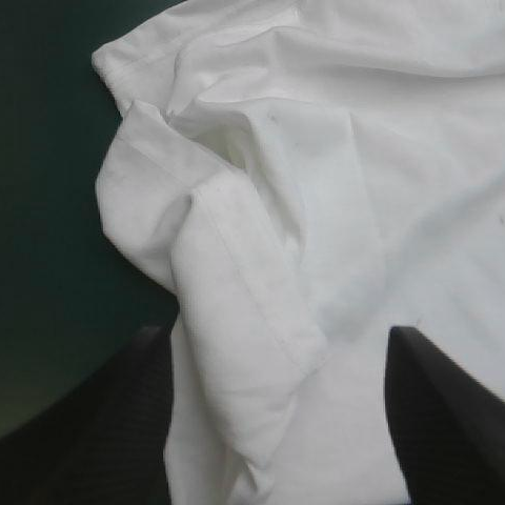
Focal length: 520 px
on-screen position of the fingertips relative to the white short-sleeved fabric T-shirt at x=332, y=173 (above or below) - below
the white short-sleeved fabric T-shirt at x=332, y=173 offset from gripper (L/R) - right by 3.1cm
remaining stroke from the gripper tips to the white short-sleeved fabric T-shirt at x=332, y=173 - 18.9cm
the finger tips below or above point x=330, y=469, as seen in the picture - above
